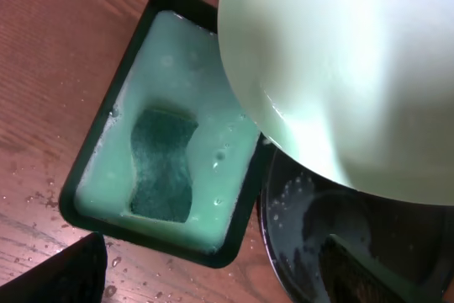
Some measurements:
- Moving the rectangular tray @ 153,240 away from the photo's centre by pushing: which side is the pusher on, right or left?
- right
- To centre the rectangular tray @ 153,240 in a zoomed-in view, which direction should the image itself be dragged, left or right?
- right
